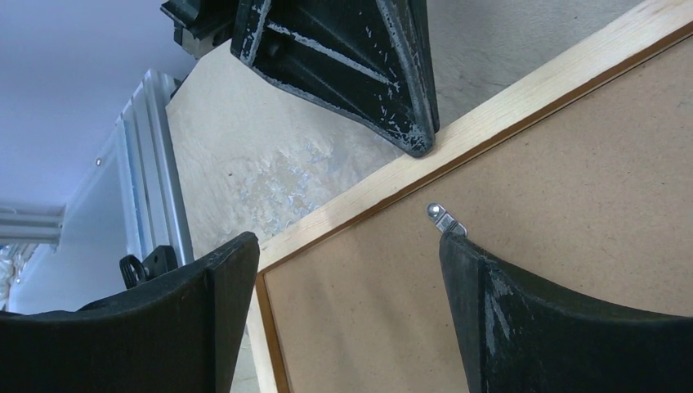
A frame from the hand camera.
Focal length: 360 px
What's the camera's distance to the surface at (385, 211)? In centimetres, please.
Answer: Close to 17.4 cm.
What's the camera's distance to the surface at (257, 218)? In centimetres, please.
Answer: Close to 24.8 cm.
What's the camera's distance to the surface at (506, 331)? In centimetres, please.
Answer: Close to 8.8 cm.
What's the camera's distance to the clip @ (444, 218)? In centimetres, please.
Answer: Close to 15.5 cm.
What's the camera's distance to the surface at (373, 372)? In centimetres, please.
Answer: Close to 16.8 cm.
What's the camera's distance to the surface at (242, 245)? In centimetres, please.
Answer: Close to 12.6 cm.
